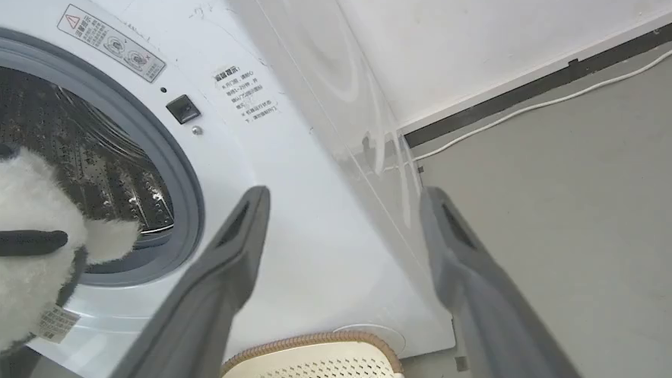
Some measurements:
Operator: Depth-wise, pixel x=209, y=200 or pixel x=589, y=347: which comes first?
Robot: pixel x=209, y=200
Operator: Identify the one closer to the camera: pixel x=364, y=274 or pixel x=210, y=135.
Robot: pixel x=210, y=135
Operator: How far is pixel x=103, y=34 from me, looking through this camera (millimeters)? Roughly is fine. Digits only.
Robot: 285
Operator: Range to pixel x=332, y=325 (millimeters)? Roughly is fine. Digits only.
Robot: 492
